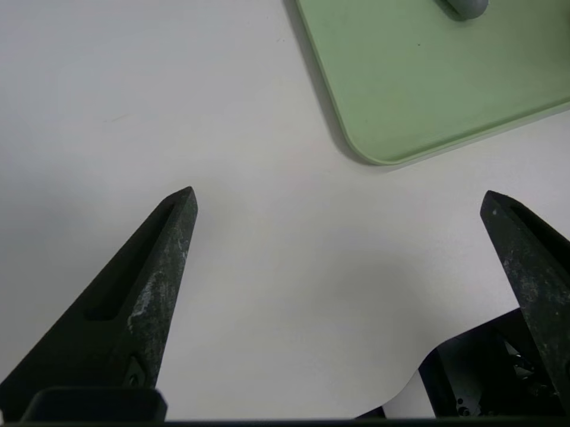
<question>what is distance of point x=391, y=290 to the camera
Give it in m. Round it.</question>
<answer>0.28</answer>
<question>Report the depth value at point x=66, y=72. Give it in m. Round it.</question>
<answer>0.28</answer>
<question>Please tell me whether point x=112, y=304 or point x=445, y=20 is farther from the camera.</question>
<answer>point x=445, y=20</answer>
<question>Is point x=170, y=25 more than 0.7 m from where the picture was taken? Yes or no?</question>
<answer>No.</answer>
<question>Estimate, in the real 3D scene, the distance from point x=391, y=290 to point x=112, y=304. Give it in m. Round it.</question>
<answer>0.24</answer>
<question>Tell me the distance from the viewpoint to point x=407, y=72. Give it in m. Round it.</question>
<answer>0.30</answer>
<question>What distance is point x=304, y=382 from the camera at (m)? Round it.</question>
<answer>0.27</answer>
